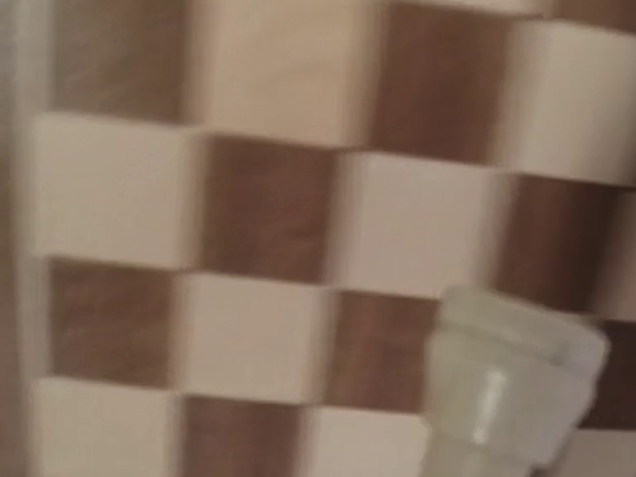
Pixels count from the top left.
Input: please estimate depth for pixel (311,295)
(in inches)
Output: 6.8 in
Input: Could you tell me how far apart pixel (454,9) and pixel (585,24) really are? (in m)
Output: 0.025 m
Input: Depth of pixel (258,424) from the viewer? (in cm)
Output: 18.8 cm
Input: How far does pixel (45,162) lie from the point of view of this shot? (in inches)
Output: 6.3 in
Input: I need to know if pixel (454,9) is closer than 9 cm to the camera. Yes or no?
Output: no
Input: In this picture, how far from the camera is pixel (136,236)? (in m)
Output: 0.167 m
